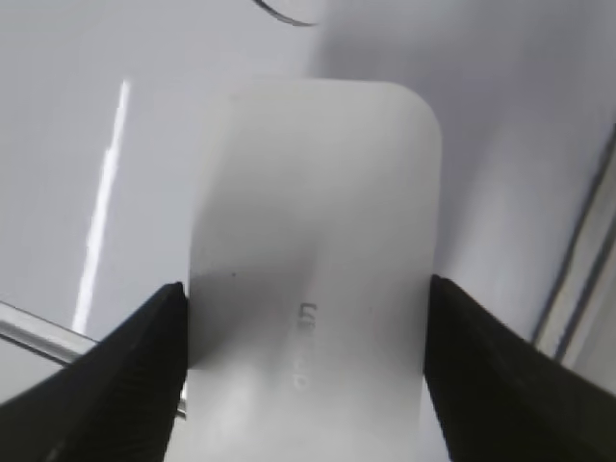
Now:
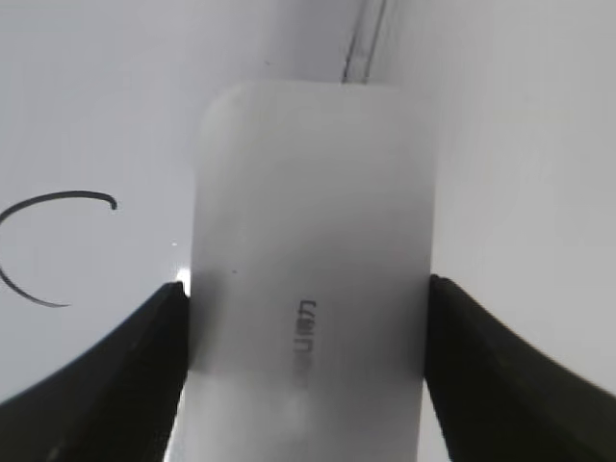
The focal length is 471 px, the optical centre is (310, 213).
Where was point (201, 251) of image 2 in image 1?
moved
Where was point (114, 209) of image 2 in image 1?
out of view
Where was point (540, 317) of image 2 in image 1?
out of view
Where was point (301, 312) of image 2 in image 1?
moved
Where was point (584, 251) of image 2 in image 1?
out of view
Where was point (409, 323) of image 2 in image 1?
moved
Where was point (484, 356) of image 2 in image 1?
on the gripper
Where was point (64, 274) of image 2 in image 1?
out of view
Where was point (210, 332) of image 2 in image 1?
moved
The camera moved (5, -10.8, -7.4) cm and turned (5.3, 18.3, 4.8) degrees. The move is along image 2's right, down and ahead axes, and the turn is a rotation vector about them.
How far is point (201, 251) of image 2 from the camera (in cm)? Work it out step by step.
Same point in image 1: it moved, so can't triangulate
Depth by eye ~ 11.5 cm
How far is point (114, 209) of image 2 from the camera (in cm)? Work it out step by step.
Same point in image 1: out of view, so can't triangulate
Depth by eye ~ 26.7 cm
